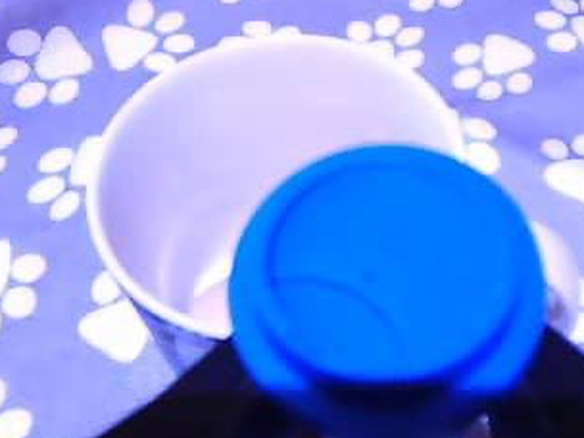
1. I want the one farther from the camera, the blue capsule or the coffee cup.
coffee cup
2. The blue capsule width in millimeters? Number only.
33
